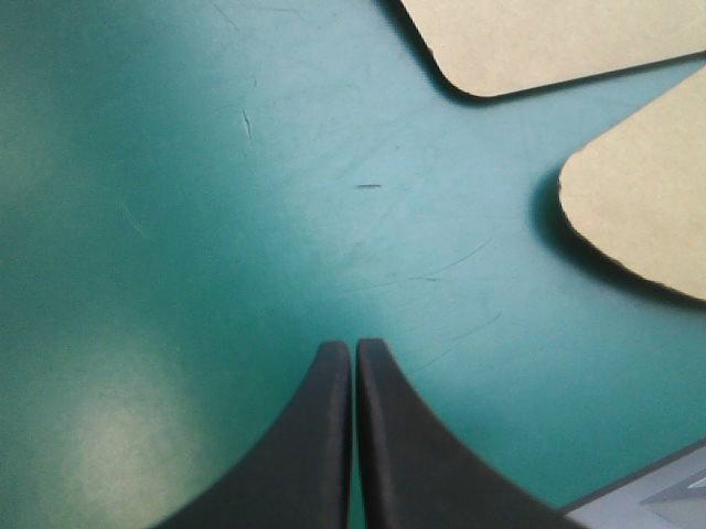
the point at (296, 61)/the point at (349, 386) closer to camera: The point at (349, 386).
depth reading for the point at (157, 215): 0.197 meters.
camera depth of the point at (386, 185): 0.199 meters.
straight-line distance the point at (473, 123) to the point at (539, 205): 0.038 meters.
the point at (654, 179) distance from lens: 0.199 meters.
